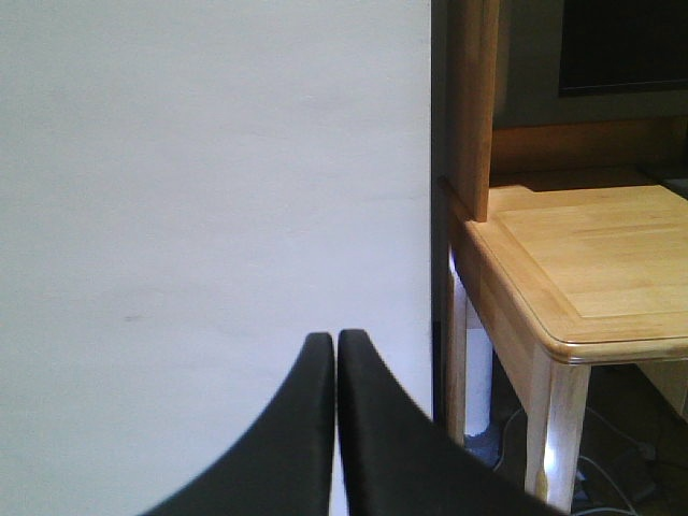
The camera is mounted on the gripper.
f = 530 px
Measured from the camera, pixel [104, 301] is 32 inches away.
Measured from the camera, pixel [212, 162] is 29 inches away.
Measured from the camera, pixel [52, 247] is 31 inches away.
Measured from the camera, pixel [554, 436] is 21 inches away.
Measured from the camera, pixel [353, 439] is 3 inches away.
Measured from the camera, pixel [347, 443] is 4 inches away.
